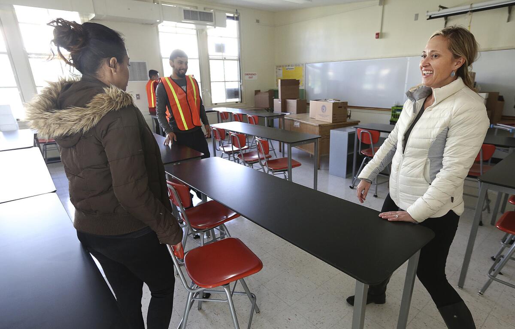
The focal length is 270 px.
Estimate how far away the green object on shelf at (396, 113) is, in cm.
527.7
